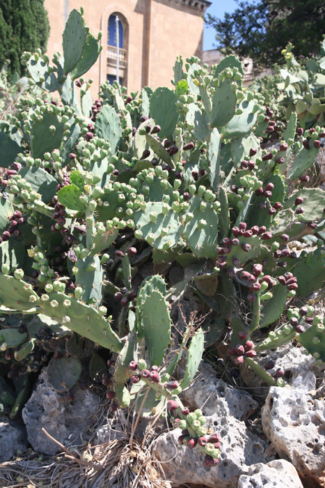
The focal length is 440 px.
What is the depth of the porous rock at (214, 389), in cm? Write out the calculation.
Edge pixels: (193, 382), (246, 420)
Real size ≈ 31.4 cm
Apparent size = √((246 - 193)² + (420 - 382)²) = 65 px
Depth = focal length × real size / apparent size = 440 × 31.4 / 65 = 212.6 cm
